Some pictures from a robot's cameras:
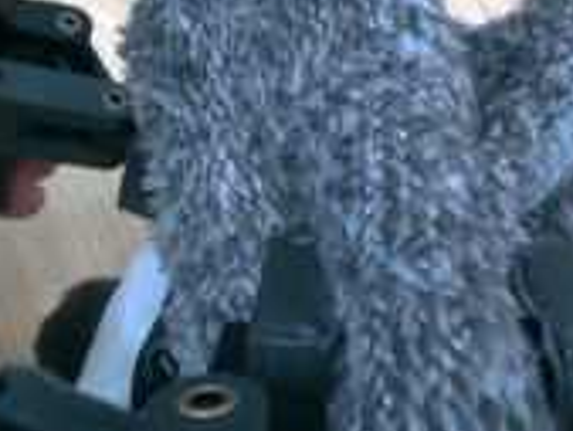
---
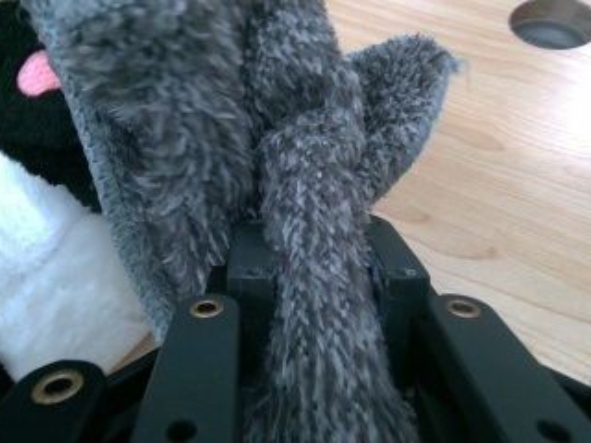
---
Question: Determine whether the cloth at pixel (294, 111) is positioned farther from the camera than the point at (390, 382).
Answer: Yes.

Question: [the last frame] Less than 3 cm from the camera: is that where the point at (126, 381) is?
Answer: No.

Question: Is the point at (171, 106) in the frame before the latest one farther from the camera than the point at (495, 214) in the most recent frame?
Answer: No.

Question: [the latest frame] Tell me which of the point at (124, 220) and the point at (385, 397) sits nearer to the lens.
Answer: point at (385, 397)

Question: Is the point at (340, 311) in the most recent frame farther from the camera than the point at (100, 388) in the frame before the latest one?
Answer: No.

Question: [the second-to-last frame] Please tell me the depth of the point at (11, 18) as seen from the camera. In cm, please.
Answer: 16.0

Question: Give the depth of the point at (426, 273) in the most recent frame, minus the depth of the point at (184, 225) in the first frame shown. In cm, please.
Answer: -4.1

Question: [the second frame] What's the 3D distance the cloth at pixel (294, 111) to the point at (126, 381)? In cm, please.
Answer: 6.8

